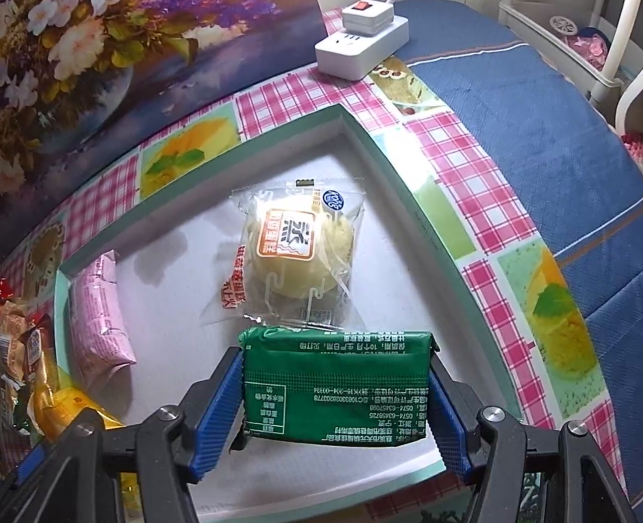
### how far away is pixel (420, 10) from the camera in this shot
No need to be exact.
30 centimetres

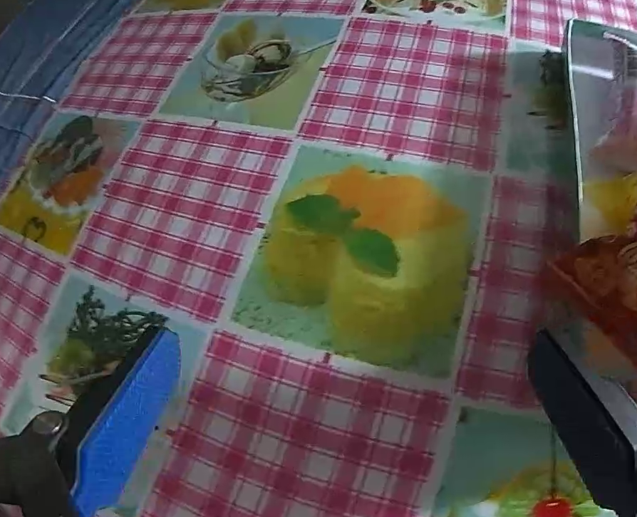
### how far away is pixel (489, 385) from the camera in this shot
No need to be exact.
19 centimetres

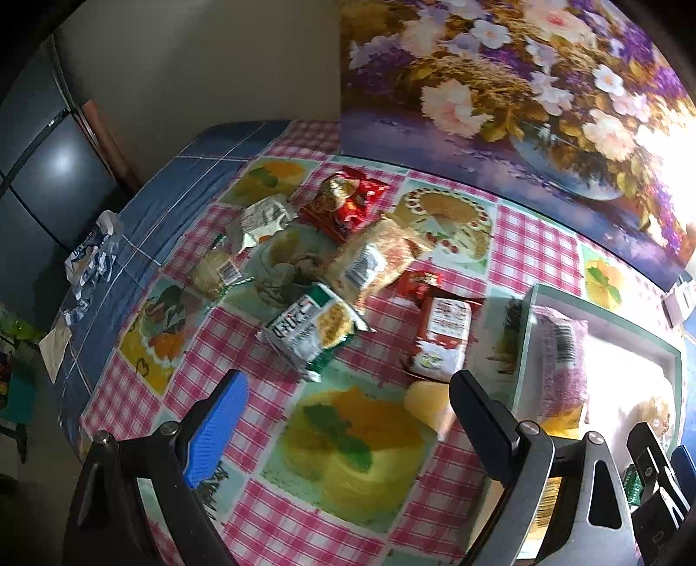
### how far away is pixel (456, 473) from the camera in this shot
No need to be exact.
16 centimetres

